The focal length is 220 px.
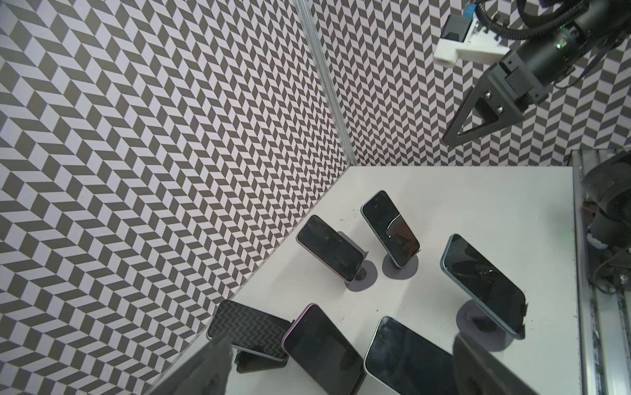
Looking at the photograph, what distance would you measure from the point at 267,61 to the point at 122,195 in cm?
50.5

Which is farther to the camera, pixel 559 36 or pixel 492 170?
pixel 492 170

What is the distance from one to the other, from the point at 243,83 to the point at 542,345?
82.9 cm

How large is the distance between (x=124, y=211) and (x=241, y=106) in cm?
36.6

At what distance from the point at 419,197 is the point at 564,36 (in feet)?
1.515

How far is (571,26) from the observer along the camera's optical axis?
225 millimetres

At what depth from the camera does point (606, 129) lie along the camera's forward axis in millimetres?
493

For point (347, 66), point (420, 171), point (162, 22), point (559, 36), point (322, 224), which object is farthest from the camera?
point (347, 66)

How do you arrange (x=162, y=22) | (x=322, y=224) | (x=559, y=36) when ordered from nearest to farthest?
(x=559, y=36), (x=322, y=224), (x=162, y=22)

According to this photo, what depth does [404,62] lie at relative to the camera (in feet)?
2.290

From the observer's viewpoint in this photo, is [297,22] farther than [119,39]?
Yes

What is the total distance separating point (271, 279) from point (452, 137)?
21.84 inches

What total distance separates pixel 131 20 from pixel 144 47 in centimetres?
4.1

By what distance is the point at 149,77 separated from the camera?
0.530m

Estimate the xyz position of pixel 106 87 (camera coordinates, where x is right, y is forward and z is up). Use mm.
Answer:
(-388, 488, 189)

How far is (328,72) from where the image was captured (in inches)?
34.35

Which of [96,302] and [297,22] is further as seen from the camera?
[297,22]

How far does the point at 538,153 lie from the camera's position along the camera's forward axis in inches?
23.57

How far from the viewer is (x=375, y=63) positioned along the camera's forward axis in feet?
2.457

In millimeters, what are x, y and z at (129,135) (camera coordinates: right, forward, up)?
(-373, 513, 113)

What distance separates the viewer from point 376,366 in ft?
0.825

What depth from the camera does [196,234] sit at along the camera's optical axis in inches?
24.12

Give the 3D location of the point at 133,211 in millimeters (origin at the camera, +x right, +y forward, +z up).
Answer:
(-383, 523, -32)
